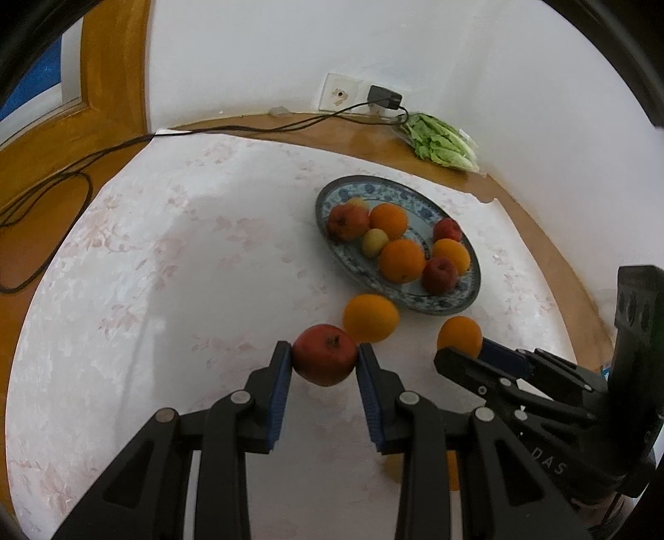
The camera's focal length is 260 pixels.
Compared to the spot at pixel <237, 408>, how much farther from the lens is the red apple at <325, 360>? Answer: around 0.032 m
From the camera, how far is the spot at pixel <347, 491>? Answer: around 0.108 m
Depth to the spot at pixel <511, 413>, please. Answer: around 0.079 m
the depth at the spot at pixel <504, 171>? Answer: around 0.511 m
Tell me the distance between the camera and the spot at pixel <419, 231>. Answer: around 0.253 m
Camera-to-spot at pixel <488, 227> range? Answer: around 0.323 m
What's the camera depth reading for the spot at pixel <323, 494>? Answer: around 0.105 m
